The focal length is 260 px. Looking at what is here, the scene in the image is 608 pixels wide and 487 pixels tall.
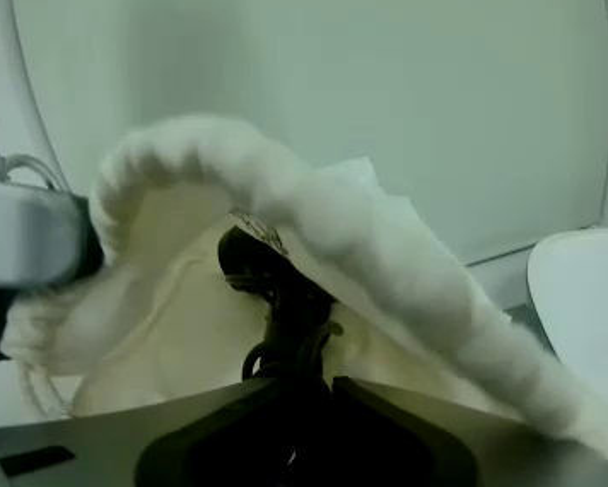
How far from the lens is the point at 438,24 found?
0.39 meters

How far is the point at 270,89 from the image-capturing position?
0.47 meters

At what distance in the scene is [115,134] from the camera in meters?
0.51

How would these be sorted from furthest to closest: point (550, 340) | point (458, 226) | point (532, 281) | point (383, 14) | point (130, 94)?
point (458, 226) → point (130, 94) → point (383, 14) → point (532, 281) → point (550, 340)

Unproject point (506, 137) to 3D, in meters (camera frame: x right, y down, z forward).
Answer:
(0.474, -0.256, 0.486)

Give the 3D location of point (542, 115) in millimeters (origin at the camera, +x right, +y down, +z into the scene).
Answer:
(574, -321, 448)

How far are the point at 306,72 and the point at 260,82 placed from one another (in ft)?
0.30

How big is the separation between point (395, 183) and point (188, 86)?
49.2 centimetres

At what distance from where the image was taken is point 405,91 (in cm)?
46.3

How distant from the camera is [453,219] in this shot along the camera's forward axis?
23.16 inches

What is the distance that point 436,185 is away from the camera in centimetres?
55.1

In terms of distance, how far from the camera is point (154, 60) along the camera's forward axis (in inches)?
17.36

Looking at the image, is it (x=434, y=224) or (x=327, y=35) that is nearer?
(x=327, y=35)

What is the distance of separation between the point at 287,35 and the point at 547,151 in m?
0.68

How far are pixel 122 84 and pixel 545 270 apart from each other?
903 mm

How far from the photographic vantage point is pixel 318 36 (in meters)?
0.42

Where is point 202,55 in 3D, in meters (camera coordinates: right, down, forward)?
(-0.208, -0.377, 0.441)

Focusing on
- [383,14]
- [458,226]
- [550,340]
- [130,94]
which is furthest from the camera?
[458,226]

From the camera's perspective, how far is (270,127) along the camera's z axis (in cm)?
50.8

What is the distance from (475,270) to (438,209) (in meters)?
0.22

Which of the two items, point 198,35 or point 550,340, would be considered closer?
point 550,340

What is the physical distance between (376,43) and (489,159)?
0.37 metres

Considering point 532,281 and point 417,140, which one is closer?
point 532,281
